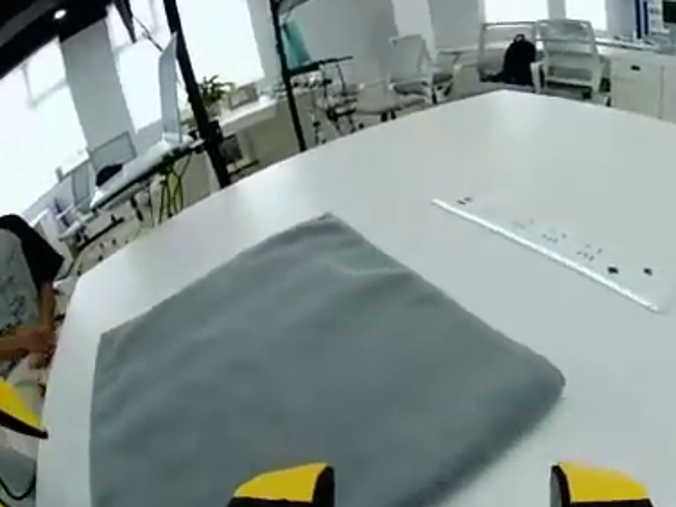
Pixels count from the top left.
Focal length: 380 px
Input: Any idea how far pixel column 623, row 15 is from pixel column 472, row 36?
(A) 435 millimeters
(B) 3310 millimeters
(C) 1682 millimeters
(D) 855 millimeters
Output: B
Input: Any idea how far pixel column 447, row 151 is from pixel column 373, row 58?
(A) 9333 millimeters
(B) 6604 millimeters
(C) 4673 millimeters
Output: C
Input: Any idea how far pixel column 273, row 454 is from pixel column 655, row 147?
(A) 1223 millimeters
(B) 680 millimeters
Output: B
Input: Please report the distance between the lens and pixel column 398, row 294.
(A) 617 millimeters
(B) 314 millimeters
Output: B
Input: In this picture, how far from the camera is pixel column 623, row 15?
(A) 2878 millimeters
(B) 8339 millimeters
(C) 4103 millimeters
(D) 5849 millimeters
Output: C
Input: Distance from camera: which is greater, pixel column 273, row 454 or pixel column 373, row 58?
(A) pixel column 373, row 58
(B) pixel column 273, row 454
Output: A
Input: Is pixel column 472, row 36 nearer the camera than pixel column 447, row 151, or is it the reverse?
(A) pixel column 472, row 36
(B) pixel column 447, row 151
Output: B
